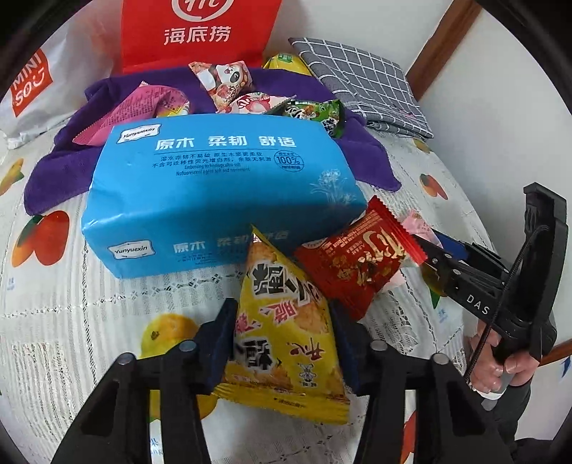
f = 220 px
Input: Find the depth of the spot at pixel [433, 225]. (Unit: cm) Reply in plain English.
Output: It's roughly 22.8 cm from the lens.
Input: Out of the spot at pixel [440, 331] and the spot at pixel [392, 215], which is closer in? Reply in plain English.
Output: The spot at pixel [392, 215] sits closer.
Input: am i right that the spot at pixel [461, 246] is further from camera than the spot at pixel [462, 296]
Output: Yes
Input: From this vantage point, how far off is the spot at pixel [285, 367], in cm? Reply in plain English.
Output: About 7.8 cm.
Input: What is the Euclidean distance between the spot at pixel [461, 246] and the spot at pixel [433, 225], in cm? Reply in plain English.
Output: 6.2 cm or so.
Input: Tell me the distance between the camera and the spot at pixel [436, 89]. (Unit: cm) Reply in plain English.
Output: Looks like 38.4 cm.
